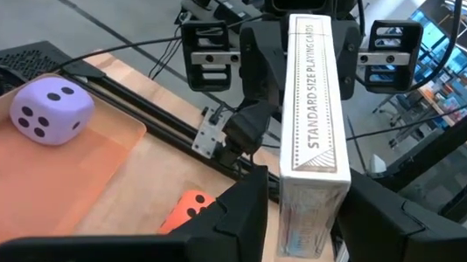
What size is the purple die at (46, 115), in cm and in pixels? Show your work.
True size ≈ 10.5 cm
Opposite edges: (31, 139), (70, 81)
Size in pixels = sqrt((70 - 31)^2 + (139 - 81)^2) = 70 px
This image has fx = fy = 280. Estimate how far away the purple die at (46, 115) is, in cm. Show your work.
Depth = focal length * true size / size in pixels = 280 * 10.5 / 70 = 42.0 cm
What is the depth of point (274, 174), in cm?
76.5
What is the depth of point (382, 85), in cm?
23.7
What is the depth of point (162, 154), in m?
0.59
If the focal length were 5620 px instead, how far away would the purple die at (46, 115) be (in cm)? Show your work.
Depth = focal length * true size / size in pixels = 5620 * 10.5 / 70 = 843.0 cm
